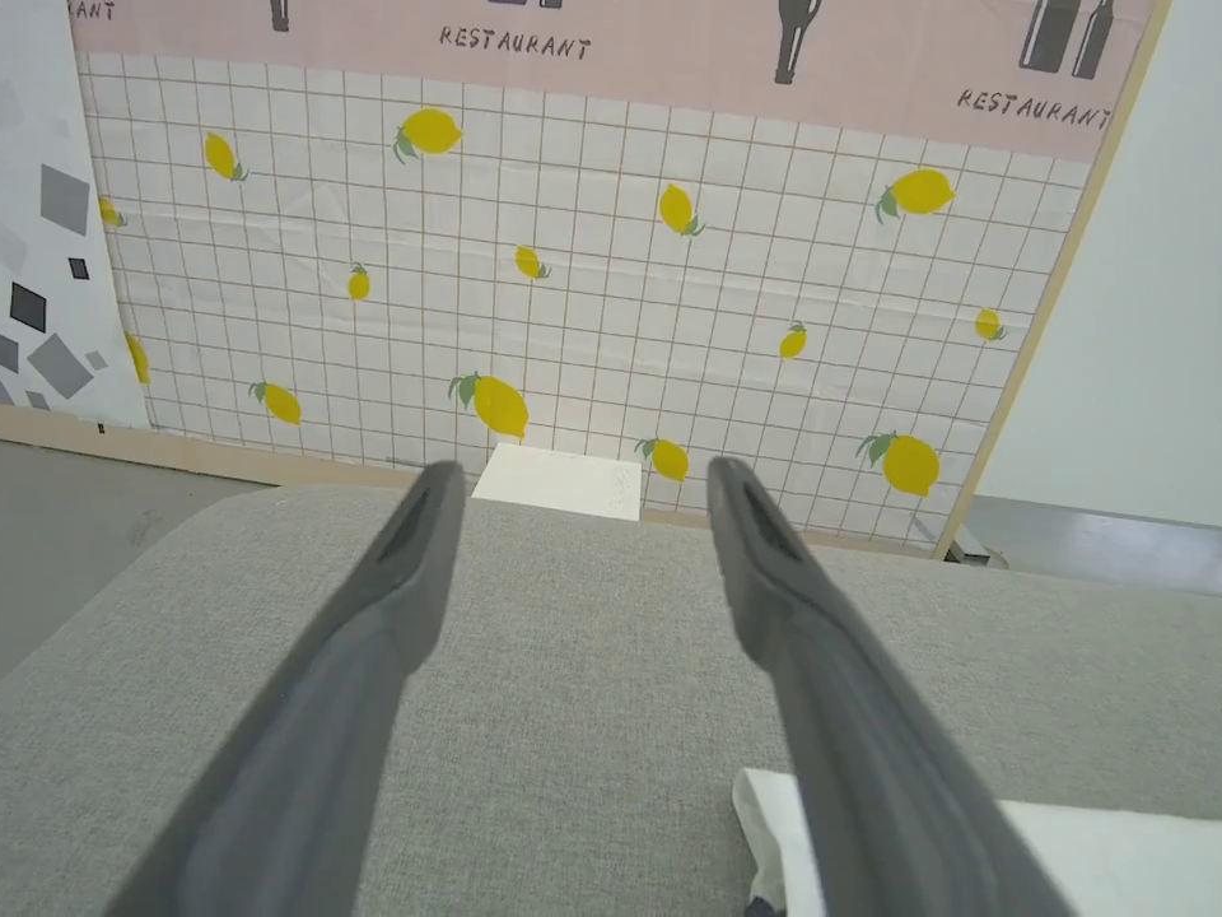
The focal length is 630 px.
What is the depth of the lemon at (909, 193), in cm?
73.6
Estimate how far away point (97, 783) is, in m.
0.23
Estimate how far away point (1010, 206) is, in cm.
73.6
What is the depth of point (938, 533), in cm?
93.2
